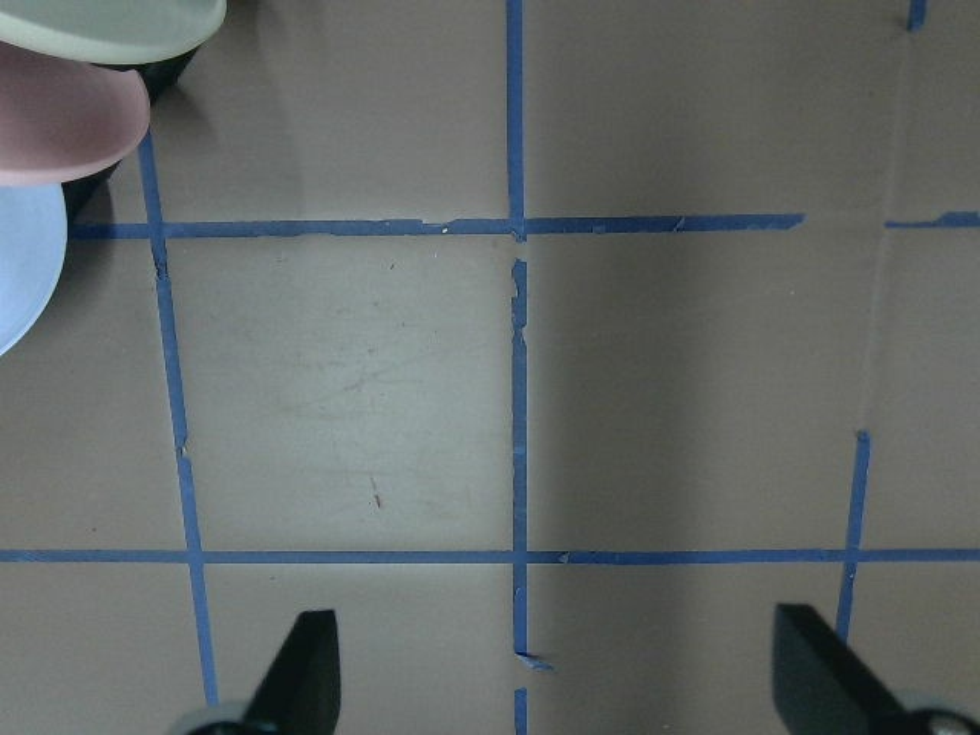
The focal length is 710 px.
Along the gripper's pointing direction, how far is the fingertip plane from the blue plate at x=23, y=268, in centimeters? The axial distance from the jaws to the blue plate at x=23, y=268 is 30 cm.
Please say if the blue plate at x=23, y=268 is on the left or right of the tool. Measured against the claw, the blue plate at x=23, y=268 lies left.
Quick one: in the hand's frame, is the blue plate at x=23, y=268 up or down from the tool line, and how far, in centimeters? The up/down offset of the blue plate at x=23, y=268 from the tool axis, in the gripper's frame, is 9 cm up.
